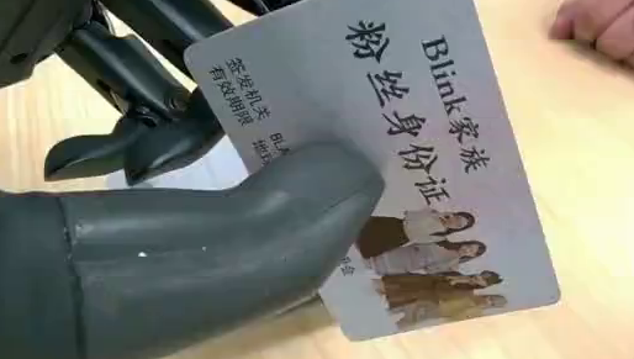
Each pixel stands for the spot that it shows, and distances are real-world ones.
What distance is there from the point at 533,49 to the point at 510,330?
0.818 ft

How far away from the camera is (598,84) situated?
1.160ft

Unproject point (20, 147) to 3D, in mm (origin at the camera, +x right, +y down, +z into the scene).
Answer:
(-134, -15, 243)

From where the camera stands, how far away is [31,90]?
0.900 ft

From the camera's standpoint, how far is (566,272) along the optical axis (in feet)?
0.725

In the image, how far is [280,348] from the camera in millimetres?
181

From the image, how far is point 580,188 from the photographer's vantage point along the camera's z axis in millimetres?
266

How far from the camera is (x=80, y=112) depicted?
26.6cm

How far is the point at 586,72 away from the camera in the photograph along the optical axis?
36.5 cm

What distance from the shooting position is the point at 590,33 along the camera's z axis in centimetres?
37.8

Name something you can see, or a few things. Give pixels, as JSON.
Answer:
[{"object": "card", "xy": [400, 133]}]

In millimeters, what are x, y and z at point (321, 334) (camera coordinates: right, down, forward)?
(2, 53, 187)
